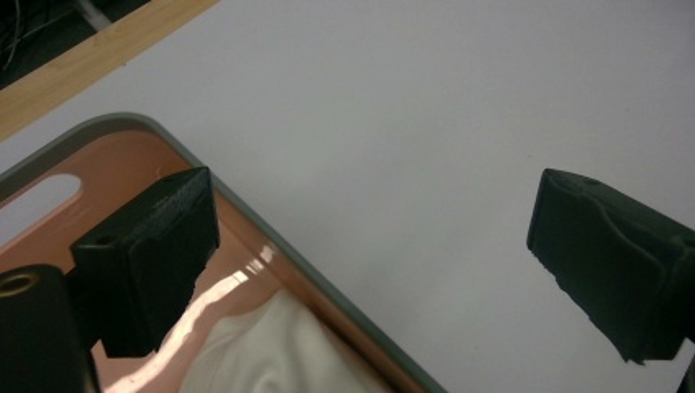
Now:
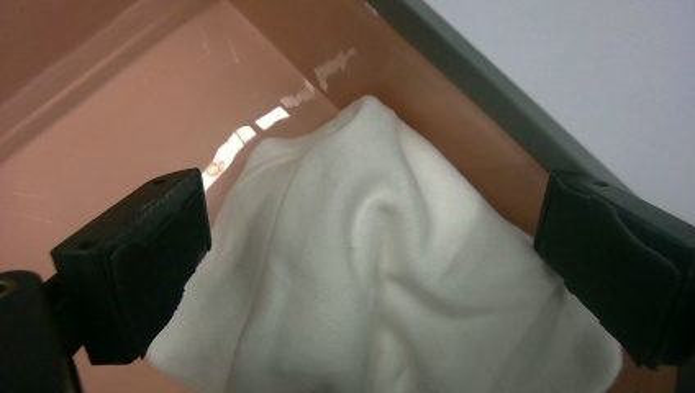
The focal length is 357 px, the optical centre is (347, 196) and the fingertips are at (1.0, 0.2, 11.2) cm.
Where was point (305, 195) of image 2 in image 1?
[221, 377]
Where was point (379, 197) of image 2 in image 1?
[267, 377]
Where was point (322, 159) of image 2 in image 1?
[235, 351]
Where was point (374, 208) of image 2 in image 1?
[265, 385]
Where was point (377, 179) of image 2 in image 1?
[266, 365]
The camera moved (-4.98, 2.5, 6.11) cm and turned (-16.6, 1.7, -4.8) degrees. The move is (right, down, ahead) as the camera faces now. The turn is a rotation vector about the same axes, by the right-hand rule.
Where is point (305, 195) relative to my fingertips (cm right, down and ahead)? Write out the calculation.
Same point in image 1: (221, 377)
Lens distortion: small
Corrected for the turn = (221, 377) rotated by (16.6, -1.7, 4.8) degrees = (211, 252)
Disparity in x = 211 − 305 = -94 px
Pixels from centre = 211 − 347 = -136 px
Depth = (focal length × move right − pixels from centre × move ahead) / disparity = (357 × (-4.98) − (-136) × 6.11) / (-94) = (-1777.86 − (-830.96)) / (-94) = -946.9 / (-94) = 10.1 cm
Right of the camera = (x − centre x) × depth / focal length = (305 − 347) × 10.1 / 357 = -1.2 cm
Down from the camera = (y − centre y) × depth / focal length = (195 − 196) × 10.1 / 357 = 0.0 cm
From the fingertips = (right, down, depth) − fingertips = (-1.2, 0.0, 10.1) − (1.0, 0.2, 11.2) = (-2.2, -0.2, -1.1) cm
Between the fingers? maybe
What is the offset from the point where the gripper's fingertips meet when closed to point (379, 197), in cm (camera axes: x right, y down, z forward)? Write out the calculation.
Same point in image 1: (267, 377)
Lens distortion: small
Corrected for the turn = (267, 377) rotated by (16.6, -1.7, 4.8) degrees = (254, 255)
Disparity in x = 254 − 379 = -125 px
Pixels from centre = 254 − 347 = -93 px
Depth = (focal length × move right − pixels from centre × move ahead) / disparity = (357 × (-4.98) − (-93) × 6.11) / (-125) = (-1777.86 − (-568.23)) / (-125) = -1209.63 / (-125) = 9.7 cm
Right of the camera = (x − centre x) × depth / focal length = (379 − 347) × 9.7 / 357 = 0.9 cm
Down from the camera = (y − centre y) × depth / focal length = (197 − 196) × 9.7 / 357 = 0.0 cm
From the fingertips = (right, down, depth) − fingertips = (0.9, 0.0, 9.7) − (1.0, 0.2, 11.2) = (-0.1, -0.2, -1.5) cm
Between the fingers? yes
